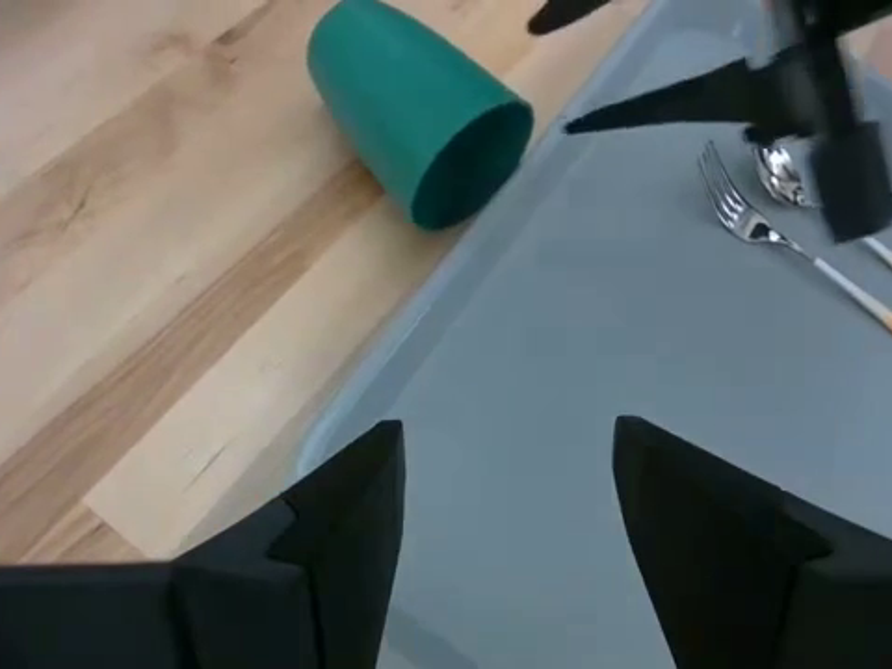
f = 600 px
In the tool frame, what's the up-or-down component of the offset to the spoon at (779, 177) from the tool axis? Reply in plain English.
=> In gripper coordinates, the vertical delta from the gripper's pointing axis to the spoon at (779, 177) is 2.5cm up.
What planar move lines the claw up with the fork at (742, 220), no forward motion? Reply in plain English.
=> The gripper is lined up with the fork at (742, 220) once it moves 16.2cm right and 0.1cm up.
What's the horizontal offset of the spoon at (779, 177) from the tool tip in this view? Reply in plain English.
=> In the left-right direction, the spoon at (779, 177) is displaced from the claw by 18.8cm right.
How far past the fingertips, in the pointing direction, is the spoon at (779, 177)? Reply in plain English.
=> The gripper's remaining advance to be level with the spoon at (779, 177) is 28.2cm.
How much farther forward along the gripper's pointing direction is the fork at (742, 220) than the fingertips? Reply in plain English.
=> To be level with the fork at (742, 220), the gripper must still advance 26.7cm.
